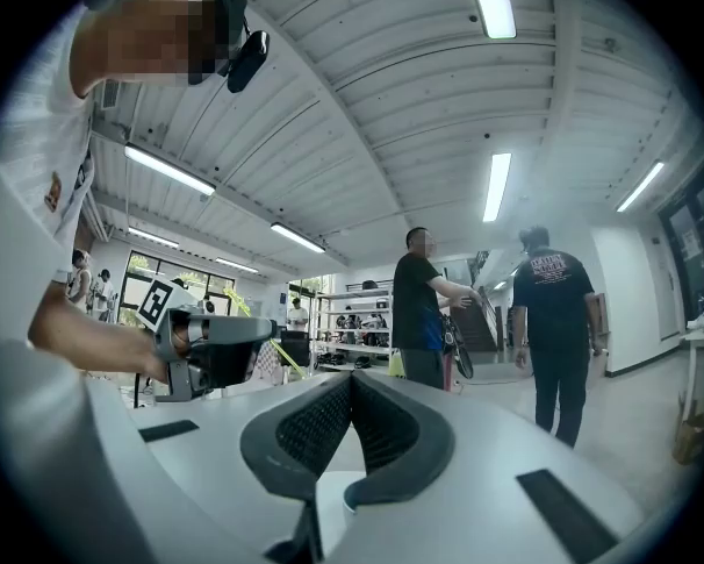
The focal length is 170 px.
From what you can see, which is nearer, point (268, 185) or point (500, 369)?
point (268, 185)

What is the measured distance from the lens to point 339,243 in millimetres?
3865

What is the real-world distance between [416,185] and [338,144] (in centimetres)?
117.0

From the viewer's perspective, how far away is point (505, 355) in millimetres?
3676

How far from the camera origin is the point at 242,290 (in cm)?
512.9

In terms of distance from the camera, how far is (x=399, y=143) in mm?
1578

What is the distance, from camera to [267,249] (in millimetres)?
4019

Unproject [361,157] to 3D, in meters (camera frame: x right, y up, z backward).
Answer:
(0.100, 1.276, -1.578)

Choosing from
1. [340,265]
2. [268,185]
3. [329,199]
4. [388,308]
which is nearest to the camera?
[268,185]

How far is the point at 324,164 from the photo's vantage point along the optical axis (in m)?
1.885

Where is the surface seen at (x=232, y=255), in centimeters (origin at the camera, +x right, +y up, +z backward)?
(-293.6, 66.5, -381.9)

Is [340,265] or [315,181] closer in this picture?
[315,181]

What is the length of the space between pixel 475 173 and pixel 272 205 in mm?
2980

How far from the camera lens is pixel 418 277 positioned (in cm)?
105.3

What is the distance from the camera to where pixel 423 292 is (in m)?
1.052

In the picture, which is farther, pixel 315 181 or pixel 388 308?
pixel 388 308

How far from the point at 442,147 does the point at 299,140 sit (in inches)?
61.71

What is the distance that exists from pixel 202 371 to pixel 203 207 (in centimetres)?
351.3

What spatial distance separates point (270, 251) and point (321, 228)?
1.745 m

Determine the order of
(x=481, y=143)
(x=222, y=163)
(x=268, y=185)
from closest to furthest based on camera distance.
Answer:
1. (x=481, y=143)
2. (x=222, y=163)
3. (x=268, y=185)

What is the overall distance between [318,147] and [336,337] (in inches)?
171.80

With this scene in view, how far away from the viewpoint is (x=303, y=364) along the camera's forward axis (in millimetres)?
2739

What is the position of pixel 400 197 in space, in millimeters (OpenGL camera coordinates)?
(714, 1262, -2407)
